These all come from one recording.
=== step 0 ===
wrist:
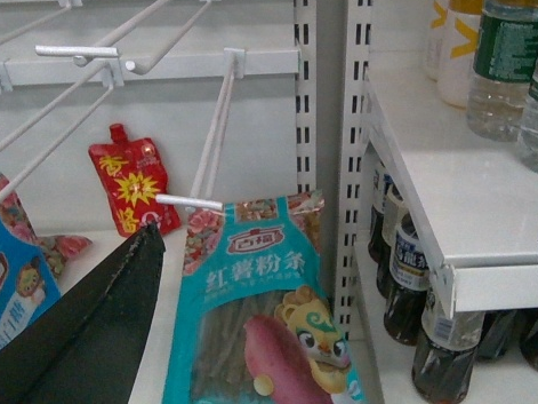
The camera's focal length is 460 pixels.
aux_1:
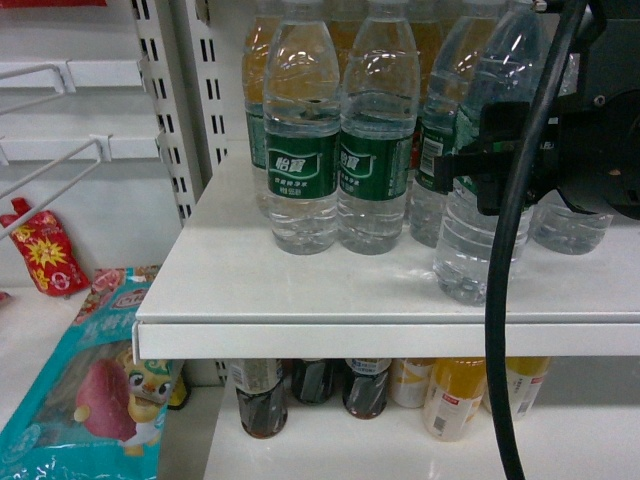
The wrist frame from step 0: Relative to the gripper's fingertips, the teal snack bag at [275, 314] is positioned 1.6 inches to the left, 13.1 inches down and 10.0 inches forward.
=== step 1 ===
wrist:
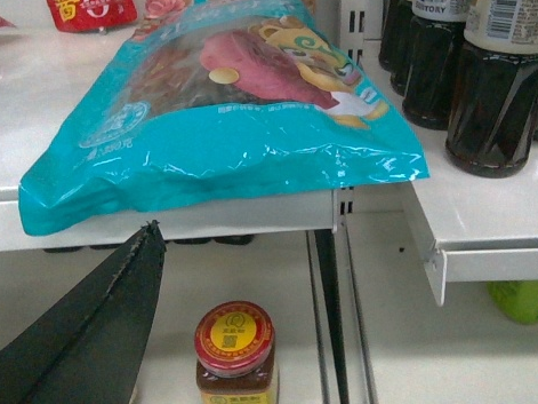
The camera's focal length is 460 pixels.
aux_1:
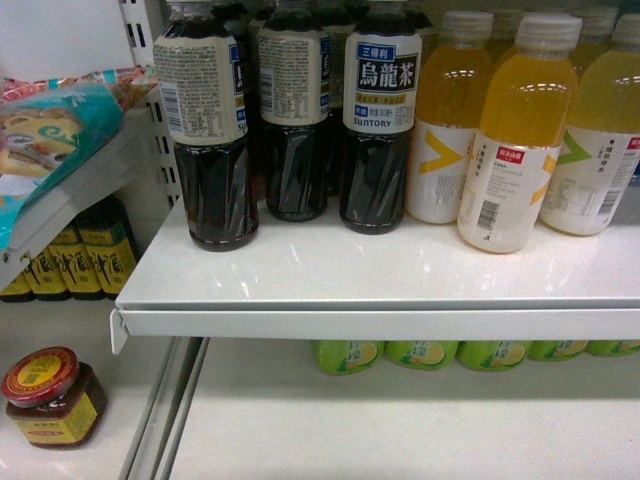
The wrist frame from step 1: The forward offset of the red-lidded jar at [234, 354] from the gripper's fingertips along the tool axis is 6.9 inches.
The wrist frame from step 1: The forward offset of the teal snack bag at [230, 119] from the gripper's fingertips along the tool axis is 6.0 inches.
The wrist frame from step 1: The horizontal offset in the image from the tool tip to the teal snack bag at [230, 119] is 2.0 inches to the left.
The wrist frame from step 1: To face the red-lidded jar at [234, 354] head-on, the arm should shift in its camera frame down.
